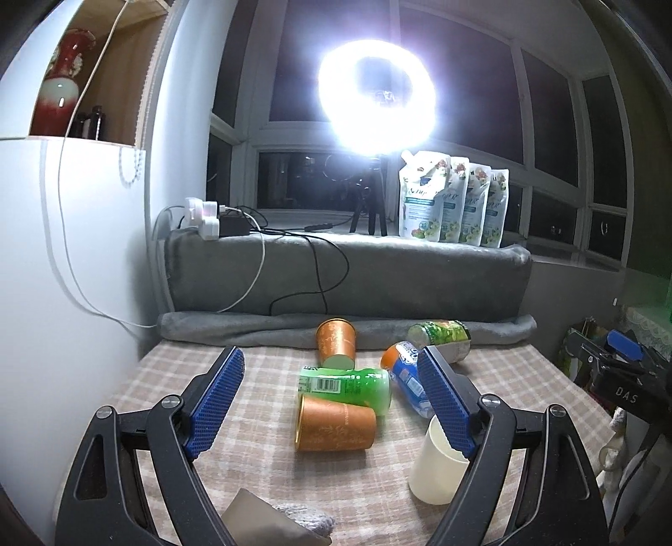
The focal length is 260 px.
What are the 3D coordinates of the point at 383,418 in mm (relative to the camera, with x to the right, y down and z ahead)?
(71, 189, 311)

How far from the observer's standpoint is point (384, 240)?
1.593 feet

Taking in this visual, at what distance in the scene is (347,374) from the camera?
315 mm

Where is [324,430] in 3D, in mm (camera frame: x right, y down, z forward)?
(-7, 155, 233)

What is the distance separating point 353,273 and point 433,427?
12.75 inches

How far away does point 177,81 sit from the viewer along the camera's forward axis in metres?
0.40

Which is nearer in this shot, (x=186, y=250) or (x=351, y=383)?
(x=351, y=383)

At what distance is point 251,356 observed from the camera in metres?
0.43

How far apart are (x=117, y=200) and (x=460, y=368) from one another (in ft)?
2.30

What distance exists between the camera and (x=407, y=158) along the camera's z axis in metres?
0.57

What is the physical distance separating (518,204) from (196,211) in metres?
1.63

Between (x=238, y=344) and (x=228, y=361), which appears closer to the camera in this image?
(x=228, y=361)

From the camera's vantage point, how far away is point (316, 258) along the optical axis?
469 mm

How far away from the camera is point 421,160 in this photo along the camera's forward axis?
54.8 centimetres

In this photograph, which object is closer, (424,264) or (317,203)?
(424,264)

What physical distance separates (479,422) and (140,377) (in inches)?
18.11

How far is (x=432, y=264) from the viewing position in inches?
18.91

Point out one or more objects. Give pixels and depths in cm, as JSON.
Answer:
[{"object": "green can", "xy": [347, 384], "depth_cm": 30.2}, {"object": "checked cloth", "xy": [261, 458], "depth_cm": 23.3}, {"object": "cream paper cup", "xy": [435, 471], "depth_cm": 16.7}]
